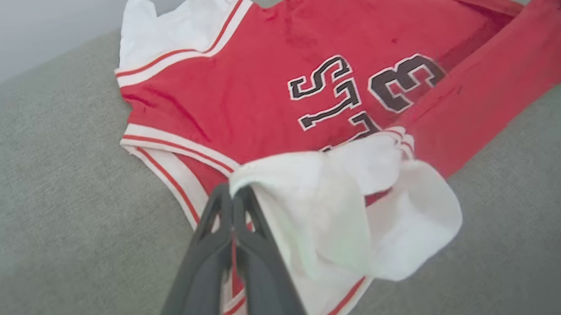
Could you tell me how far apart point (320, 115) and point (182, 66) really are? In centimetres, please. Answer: 14.4
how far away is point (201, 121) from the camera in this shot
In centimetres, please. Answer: 26.1
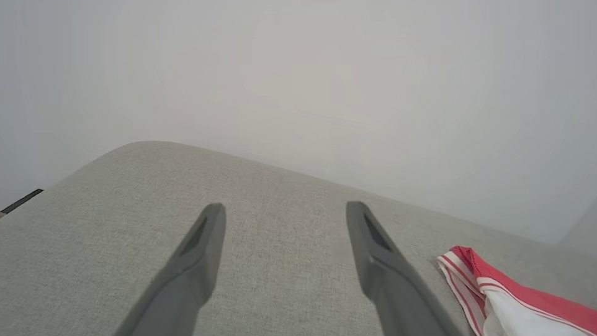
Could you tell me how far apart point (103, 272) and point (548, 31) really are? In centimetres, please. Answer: 75.3
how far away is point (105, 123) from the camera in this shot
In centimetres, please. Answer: 64.7
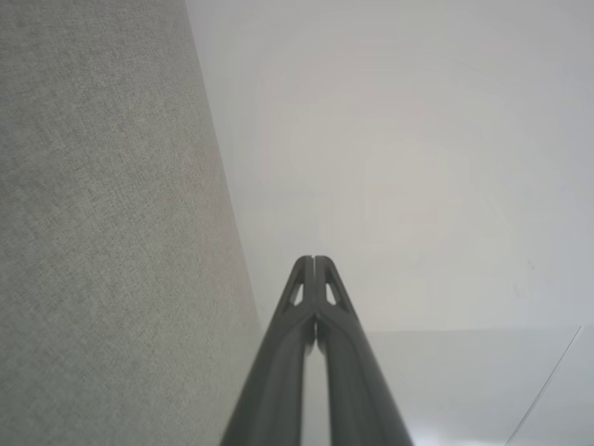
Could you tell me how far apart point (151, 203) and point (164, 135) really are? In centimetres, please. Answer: 5.8
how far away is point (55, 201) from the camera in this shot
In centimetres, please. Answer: 15.8
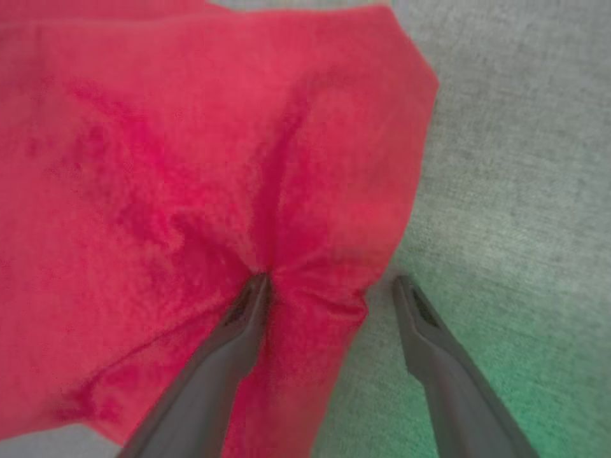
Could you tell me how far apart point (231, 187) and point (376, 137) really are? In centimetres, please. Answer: 4.7
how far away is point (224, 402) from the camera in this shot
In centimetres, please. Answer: 7.1
